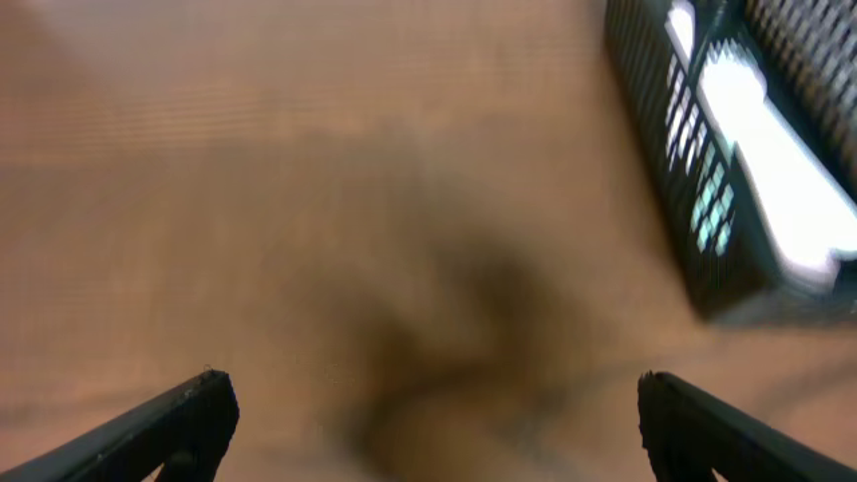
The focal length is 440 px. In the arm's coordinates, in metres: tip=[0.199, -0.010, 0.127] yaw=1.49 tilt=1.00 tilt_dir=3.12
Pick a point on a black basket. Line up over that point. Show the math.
Black basket: at (742, 292)
Where the gripper would land: (455, 453)
Gap right in the picture ≈ 0.136 m
Gap up in the picture ≈ 0.063 m
Picture right, in the arm's axes = (cos(yaw), sin(yaw)) = (cos(1.49), sin(1.49)) = (0.081, 0.997)
Picture up, in the arm's axes = (-sin(yaw), cos(yaw)) = (-0.997, 0.081)
Move = gap right × picture right + gap up × picture up = 0.136 × (0.081, 0.997) + 0.063 × (-0.997, 0.081) = (-0.052, 0.141) m
Goal = tip + move = (0.199, -0.010) + (-0.052, 0.141) = (0.147, 0.131) m
Length of the move = √((-0.052)² + 0.141²) = 0.150 m
Lined up before moving (within 0.02 m)? 0.150 ≥ 0.02, so no
